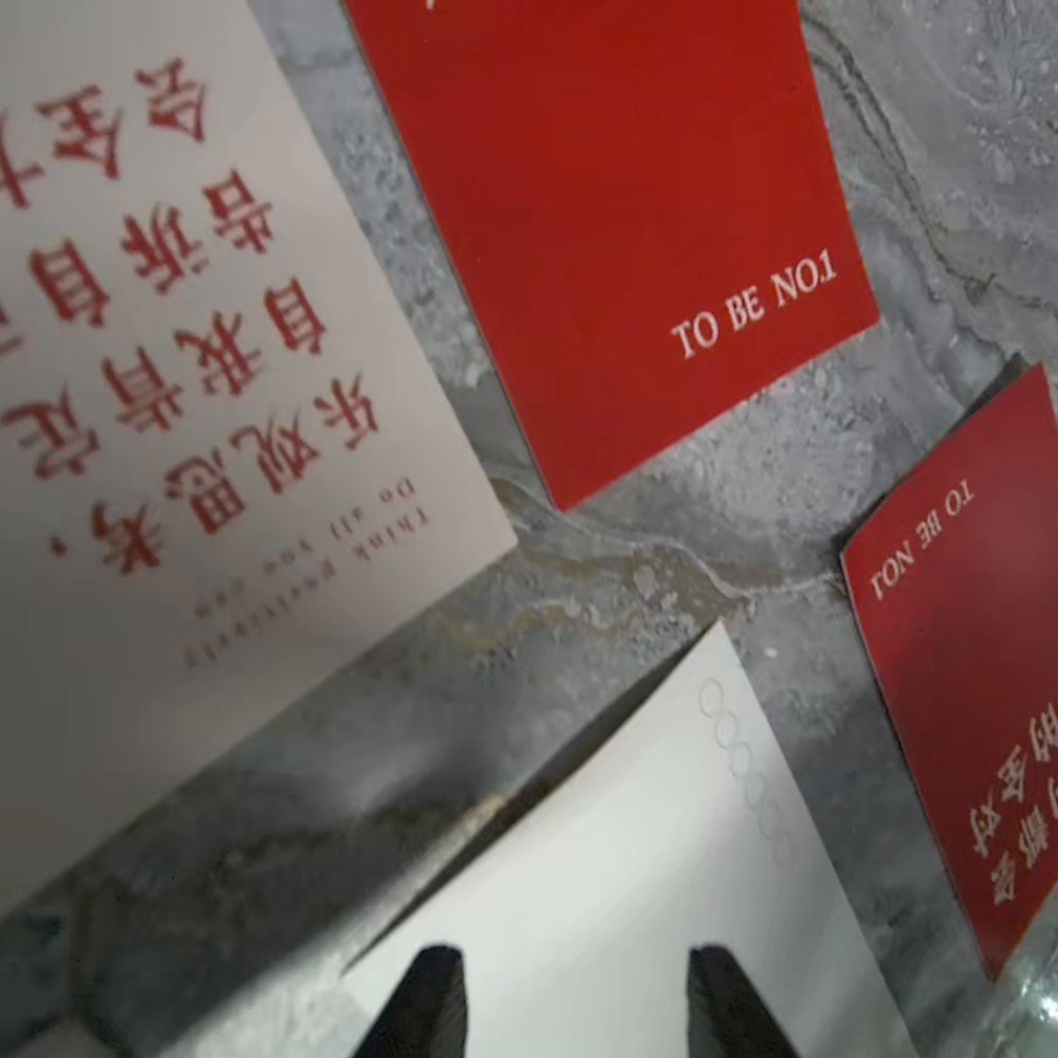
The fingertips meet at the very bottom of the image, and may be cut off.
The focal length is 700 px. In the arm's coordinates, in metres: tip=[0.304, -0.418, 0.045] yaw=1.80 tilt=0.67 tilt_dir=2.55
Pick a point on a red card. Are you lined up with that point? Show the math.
Red card: pixel (615, 137)
Where the gripper would land, going straight down: (489, 897)
Offset right in the picture ≈ 0.023 m
Offset up in the picture ≈ 0.127 m
Picture right, in the arm's axes = (cos(yaw), sin(yaw)) = (cos(1.80), sin(1.80)) = (-0.227, 0.974)
Picture up, in the arm's axes = (-sin(yaw), cos(yaw)) = (-0.974, -0.227)
Move = offset right × picture right + offset up × picture up = 0.023 × (-0.227, 0.974) + 0.127 × (-0.974, -0.227) = (-0.129, -0.006) m
Goal = tip + move = (0.304, -0.418) + (-0.129, -0.006) = (0.175, -0.424) m
Length of the move = √((-0.129)² + (-0.006)²) = 0.129 m
Lined up (within 0.02 m)? 0.129 ≥ 0.02, so no
